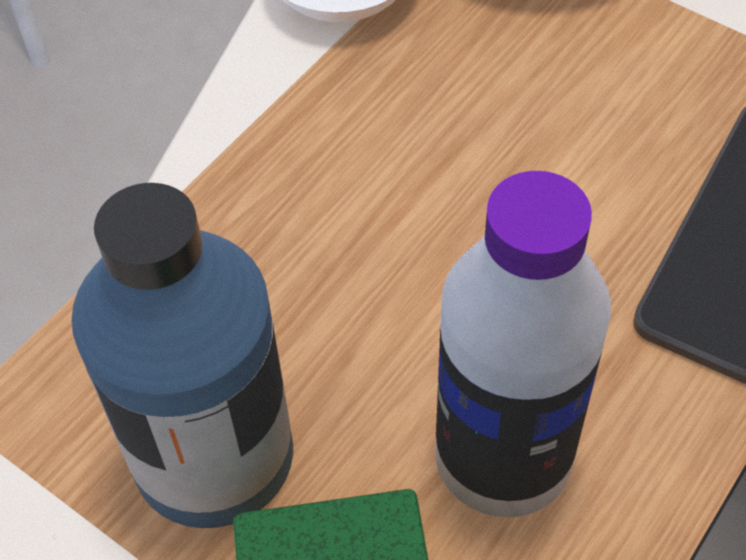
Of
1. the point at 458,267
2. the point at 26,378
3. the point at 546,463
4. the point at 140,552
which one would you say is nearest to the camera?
the point at 458,267

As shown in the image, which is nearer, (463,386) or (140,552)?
(463,386)

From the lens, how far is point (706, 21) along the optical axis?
2.001 feet

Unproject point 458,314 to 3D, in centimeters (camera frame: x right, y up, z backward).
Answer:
(2.7, -1.1, -38.0)

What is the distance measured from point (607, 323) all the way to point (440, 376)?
64 mm

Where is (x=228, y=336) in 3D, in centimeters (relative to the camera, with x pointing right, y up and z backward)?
(-4.5, -1.7, -37.9)

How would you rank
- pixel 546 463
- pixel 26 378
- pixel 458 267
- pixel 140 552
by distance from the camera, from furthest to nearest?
pixel 26 378 > pixel 140 552 > pixel 546 463 > pixel 458 267

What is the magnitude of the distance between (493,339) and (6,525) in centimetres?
21.5

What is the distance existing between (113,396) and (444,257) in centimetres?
18.9

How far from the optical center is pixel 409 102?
0.584 metres

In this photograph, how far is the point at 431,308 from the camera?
1.699ft

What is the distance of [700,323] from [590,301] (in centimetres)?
14.6

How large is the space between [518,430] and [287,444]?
10.0cm

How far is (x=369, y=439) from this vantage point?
48.4cm

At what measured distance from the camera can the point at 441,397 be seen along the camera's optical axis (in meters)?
0.427

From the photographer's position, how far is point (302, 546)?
0.428m

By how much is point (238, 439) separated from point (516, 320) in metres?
0.111

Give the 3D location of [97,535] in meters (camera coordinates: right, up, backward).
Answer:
(-0.105, -0.097, -0.464)

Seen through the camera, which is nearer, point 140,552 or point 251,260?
point 251,260

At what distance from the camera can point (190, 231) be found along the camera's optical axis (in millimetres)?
356

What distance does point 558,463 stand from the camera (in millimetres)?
437

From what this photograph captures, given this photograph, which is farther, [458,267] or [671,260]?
[671,260]

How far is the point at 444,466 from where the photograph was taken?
46.1 cm
